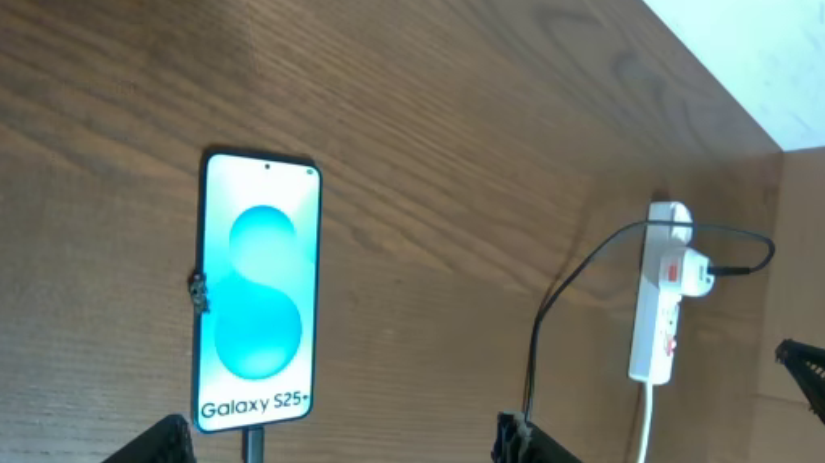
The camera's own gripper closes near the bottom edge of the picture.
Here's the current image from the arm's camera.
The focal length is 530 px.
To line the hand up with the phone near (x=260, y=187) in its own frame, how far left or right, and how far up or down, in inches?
left 2.1 inches, down 0.9 inches
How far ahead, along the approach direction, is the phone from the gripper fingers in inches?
approximately 8.6 inches
